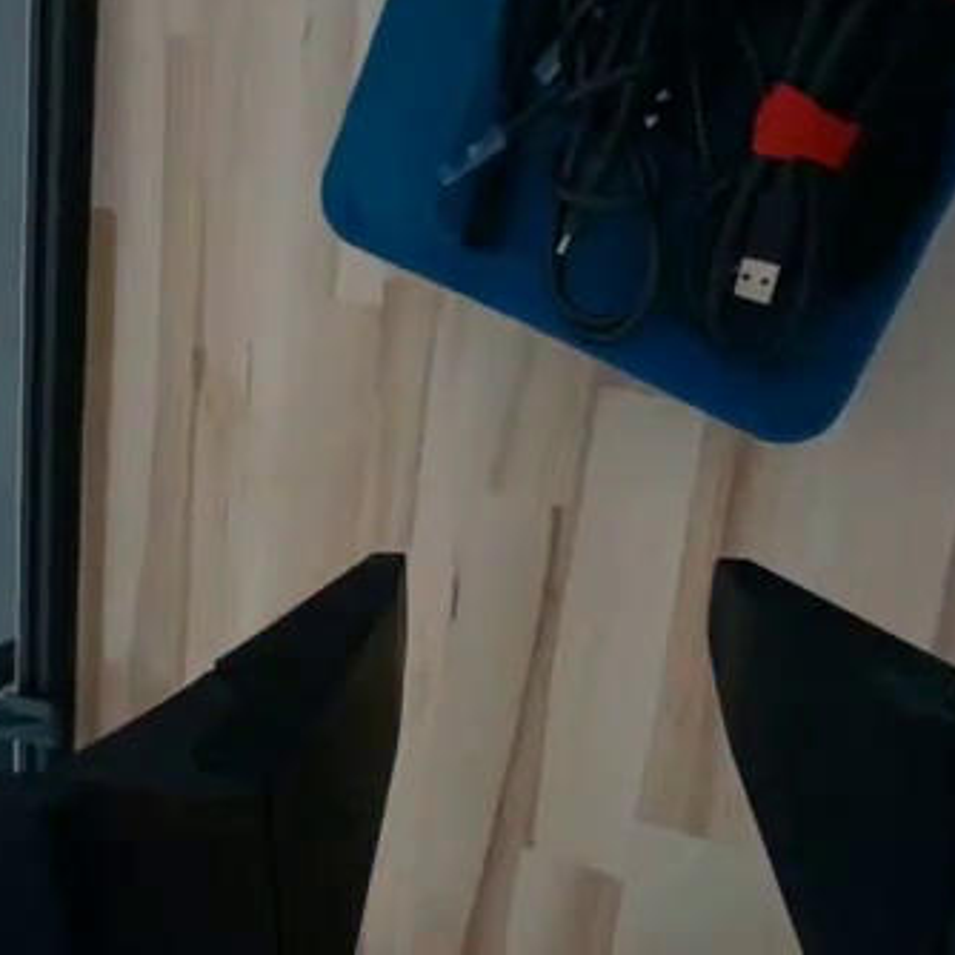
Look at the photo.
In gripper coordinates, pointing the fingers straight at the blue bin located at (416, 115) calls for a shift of 4 cm left and 5 cm up.
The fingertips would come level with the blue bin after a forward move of 25 cm.
